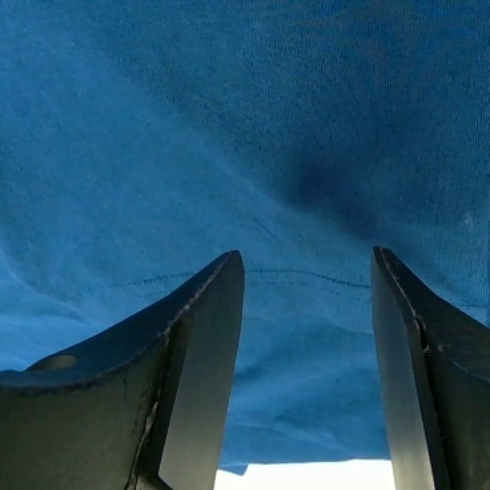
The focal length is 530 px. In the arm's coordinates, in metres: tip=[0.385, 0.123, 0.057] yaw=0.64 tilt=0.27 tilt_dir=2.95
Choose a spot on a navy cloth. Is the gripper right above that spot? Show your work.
Navy cloth: at (164, 69)
Where the gripper would land: (317, 221)
Error right in the picture: about -0.036 m
Error up in the picture: about 0.050 m
Picture right, in the arm's axes = (cos(yaw), sin(yaw)) = (cos(0.64), sin(0.64)) = (0.802, 0.597)
Picture up, in the arm's axes = (-sin(yaw), cos(yaw)) = (-0.597, 0.802)
Move = error right * picture right + error up * picture up = -0.036 * (0.802, 0.597) + 0.050 * (-0.597, 0.802) = (-0.059, 0.019) m
New position = tip + move = (0.385, 0.123) + (-0.059, 0.019) = (0.326, 0.142) m
Distance to move = sqrt((-0.059)^2 + 0.019^2) = 0.062 m
Lined up (within 0.02 m)? 0.062 >= 0.02, so no
